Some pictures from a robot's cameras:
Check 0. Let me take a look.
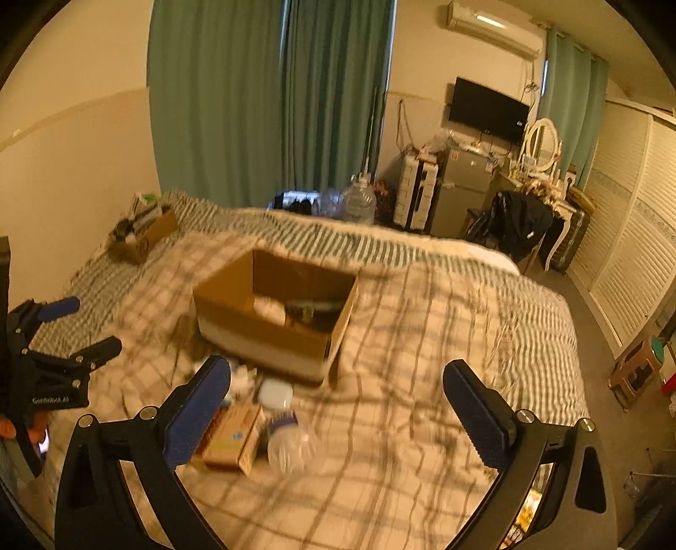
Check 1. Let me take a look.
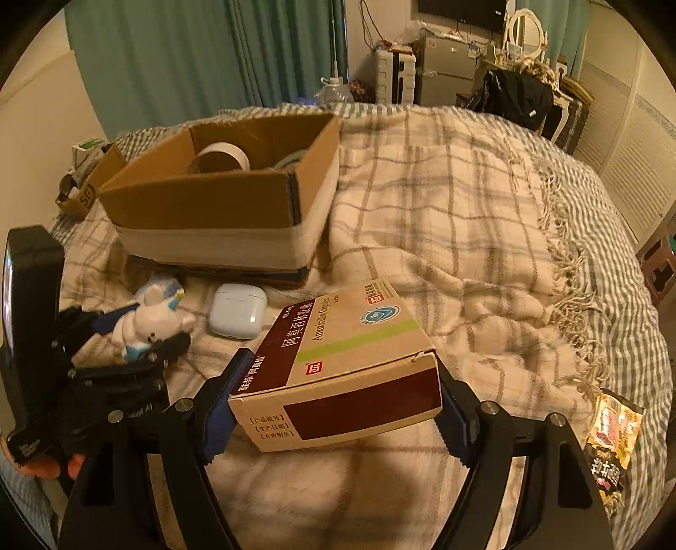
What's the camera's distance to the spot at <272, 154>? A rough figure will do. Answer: The estimated depth of the spot at <272, 154> from the camera is 1 foot.
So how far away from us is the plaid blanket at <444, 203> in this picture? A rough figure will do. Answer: From the lens, the plaid blanket at <444, 203> is about 1 foot away.
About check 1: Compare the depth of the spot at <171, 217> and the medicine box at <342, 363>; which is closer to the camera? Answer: Between the spot at <171, 217> and the medicine box at <342, 363>, the one more in the foreground is the medicine box at <342, 363>.
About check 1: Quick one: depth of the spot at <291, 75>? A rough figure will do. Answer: Seen from the camera, the spot at <291, 75> lies at a depth of 6 feet.
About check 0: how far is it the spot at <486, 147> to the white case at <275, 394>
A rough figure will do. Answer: The spot at <486, 147> and the white case at <275, 394> are 8 feet apart.
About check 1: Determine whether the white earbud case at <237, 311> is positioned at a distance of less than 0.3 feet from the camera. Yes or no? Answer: No.
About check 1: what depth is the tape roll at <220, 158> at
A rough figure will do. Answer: Relative to the camera, the tape roll at <220, 158> sits at a depth of 1 foot.
